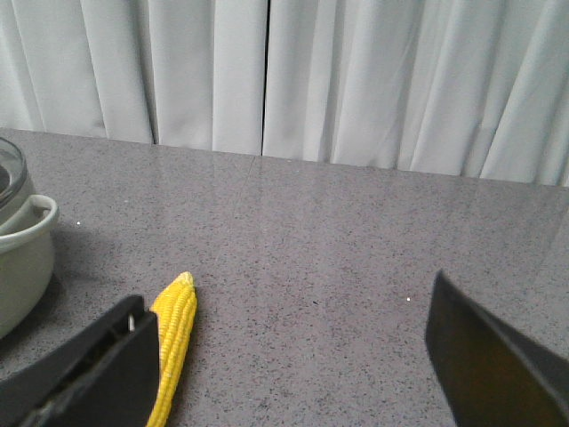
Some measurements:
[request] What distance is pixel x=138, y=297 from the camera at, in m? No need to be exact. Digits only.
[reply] 0.11
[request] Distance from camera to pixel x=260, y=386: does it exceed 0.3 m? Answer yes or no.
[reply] Yes
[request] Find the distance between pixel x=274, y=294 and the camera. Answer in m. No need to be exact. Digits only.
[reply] 0.49
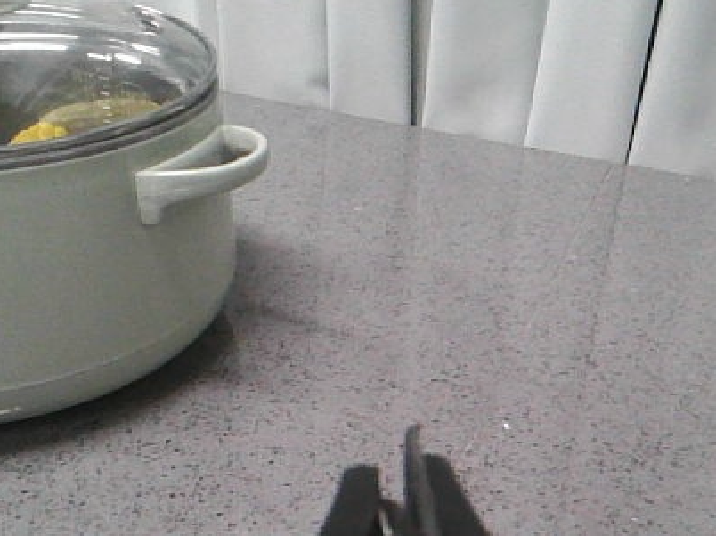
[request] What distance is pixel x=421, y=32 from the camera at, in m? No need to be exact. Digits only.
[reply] 0.80
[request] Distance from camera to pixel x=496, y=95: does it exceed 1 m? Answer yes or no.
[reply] No
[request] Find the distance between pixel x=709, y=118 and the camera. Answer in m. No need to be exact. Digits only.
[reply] 0.73
